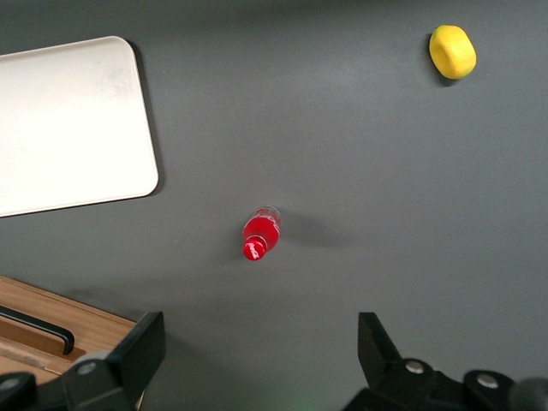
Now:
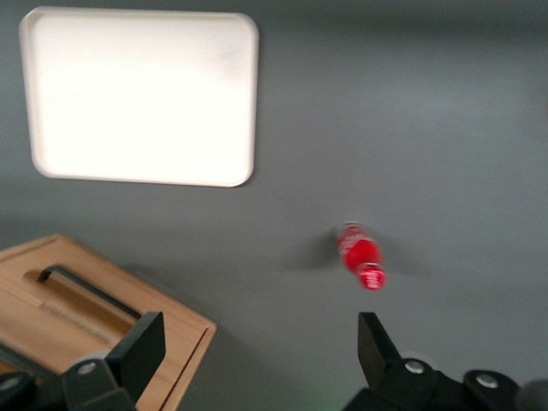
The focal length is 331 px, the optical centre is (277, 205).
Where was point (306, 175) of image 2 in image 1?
[211, 171]
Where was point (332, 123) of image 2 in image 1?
[223, 118]
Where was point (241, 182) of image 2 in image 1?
[153, 190]
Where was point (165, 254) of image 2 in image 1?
[99, 273]
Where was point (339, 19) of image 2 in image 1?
[206, 21]
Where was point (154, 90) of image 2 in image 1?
[55, 121]
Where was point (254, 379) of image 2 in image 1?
[211, 380]
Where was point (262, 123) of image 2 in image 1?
[159, 131]
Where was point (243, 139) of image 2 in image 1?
[145, 149]
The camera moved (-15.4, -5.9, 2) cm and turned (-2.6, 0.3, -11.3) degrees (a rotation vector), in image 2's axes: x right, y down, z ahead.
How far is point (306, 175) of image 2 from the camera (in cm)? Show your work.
Same point in image 1: (211, 171)
Lens distortion: small
With the camera's turn undone = (211, 171) rotated by (2.6, -0.3, 11.3) degrees = (218, 143)
Parallax in x = 218 - 306 = -88 px
Pixels from centre = 218 - 277 = -59 px
Depth = (focal length × move right - pixels from centre × move ahead) / parallax = (331 × (-15.4) - (-59) × 2) / (-88) = (-5097.4 - (-118)) / (-88) = -4979.4 / (-88) = 56.6 cm
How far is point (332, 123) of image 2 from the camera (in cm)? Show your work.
Same point in image 1: (223, 118)
Lens distortion: small
With the camera's turn undone = (223, 118) rotated by (2.6, -0.3, 11.3) degrees = (240, 93)
Parallax in x = 240 - 332 = -92 px
Pixels from centre = 240 - 277 = -37 px
Depth = (focal length × move right - pixels from centre × move ahead) / parallax = (331 × (-15.4) - (-37) × 2) / (-92) = (-5097.4 - (-74)) / (-92) = -5023.4 / (-92) = 54.6 cm
